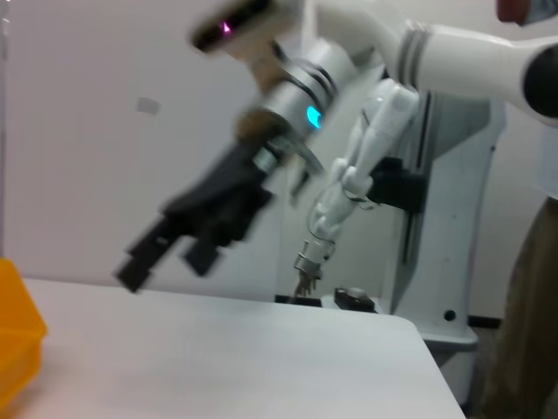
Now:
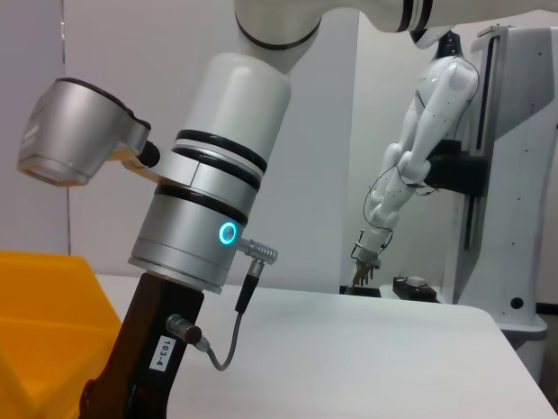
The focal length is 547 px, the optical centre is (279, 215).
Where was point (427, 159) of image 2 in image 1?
[369, 174]
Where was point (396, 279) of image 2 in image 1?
[337, 290]
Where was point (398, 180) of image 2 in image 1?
[341, 194]
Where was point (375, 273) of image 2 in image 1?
[318, 284]
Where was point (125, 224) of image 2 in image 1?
[60, 228]
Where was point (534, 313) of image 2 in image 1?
[465, 325]
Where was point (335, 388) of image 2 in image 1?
[260, 395]
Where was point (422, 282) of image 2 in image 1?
[362, 293]
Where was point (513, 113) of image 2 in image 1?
[451, 134]
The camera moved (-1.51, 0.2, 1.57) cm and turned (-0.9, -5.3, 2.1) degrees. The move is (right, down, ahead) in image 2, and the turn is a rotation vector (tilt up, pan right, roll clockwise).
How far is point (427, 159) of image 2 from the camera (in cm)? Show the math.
In image 1: (369, 174)
Lens distortion: small
With the camera's turn undone = (369, 174) rotated by (0.9, 5.3, -2.1) degrees = (420, 160)
Parallax in x = 420 − 427 = -7 px, too small to triangulate
Depth by eye ≈ 186.6 cm
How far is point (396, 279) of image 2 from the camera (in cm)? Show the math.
In image 1: (337, 290)
Lens distortion: small
With the camera's turn undone = (337, 290) rotated by (0.9, 5.3, -2.1) degrees = (391, 279)
Parallax in x = 391 − 396 = -5 px, too small to triangulate
Depth by eye ≈ 219.0 cm
